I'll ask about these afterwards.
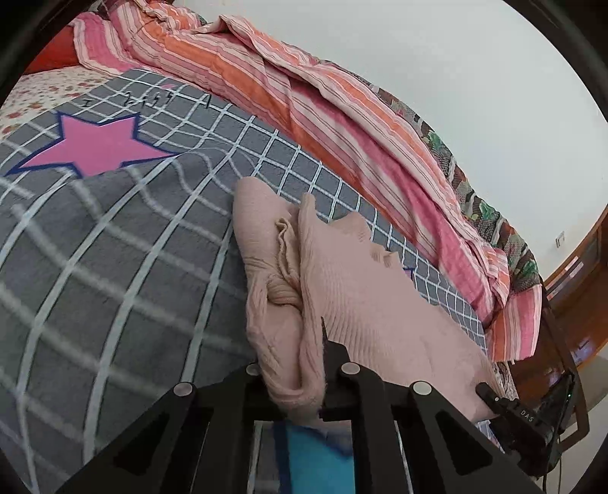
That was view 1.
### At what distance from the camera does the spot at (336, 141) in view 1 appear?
0.379 m

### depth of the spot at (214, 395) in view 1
0.065 m

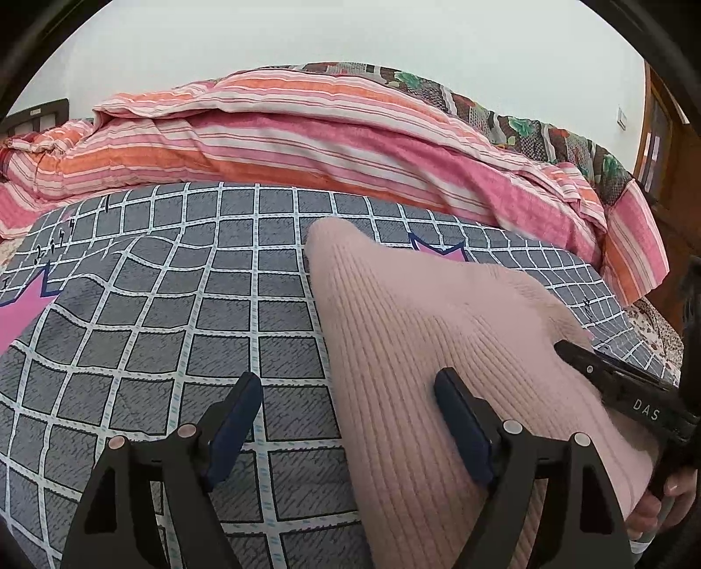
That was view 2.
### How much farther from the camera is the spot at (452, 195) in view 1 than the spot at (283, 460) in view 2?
0.393 m

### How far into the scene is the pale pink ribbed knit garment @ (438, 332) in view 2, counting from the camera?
0.139 m

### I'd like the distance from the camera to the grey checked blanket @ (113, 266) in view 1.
0.100 m

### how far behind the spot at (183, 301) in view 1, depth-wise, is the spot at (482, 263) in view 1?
0.366 m

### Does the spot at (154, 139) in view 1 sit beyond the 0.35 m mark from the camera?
No

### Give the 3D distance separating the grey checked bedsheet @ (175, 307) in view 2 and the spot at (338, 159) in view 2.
0.276 m

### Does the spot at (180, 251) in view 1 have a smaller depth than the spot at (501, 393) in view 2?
No

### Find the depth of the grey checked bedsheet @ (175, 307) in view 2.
0.165 m

